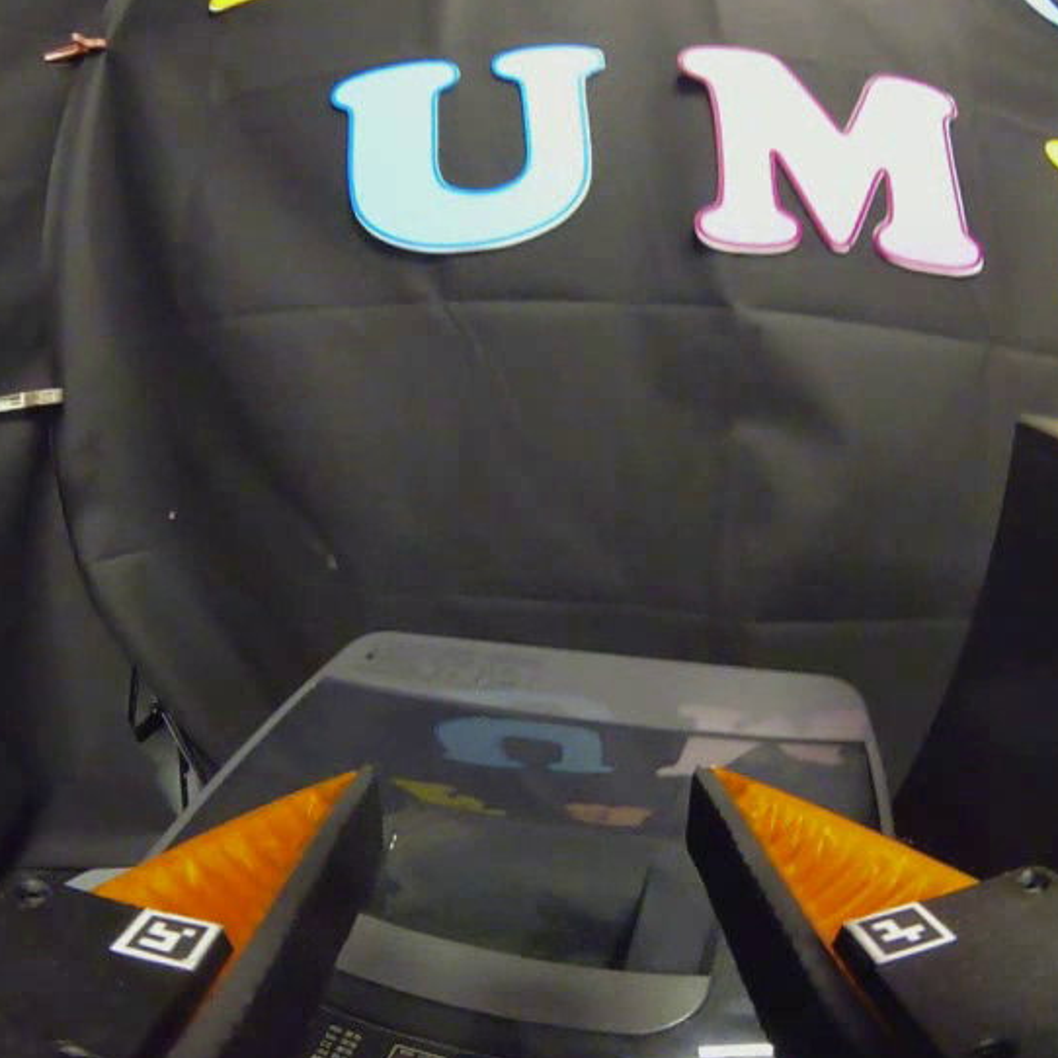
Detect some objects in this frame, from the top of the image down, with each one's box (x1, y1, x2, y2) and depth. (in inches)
colorful cutout letter: [332, 45, 605, 254], 24.6 in
colorful cutout letter: [679, 47, 984, 277], 20.1 in

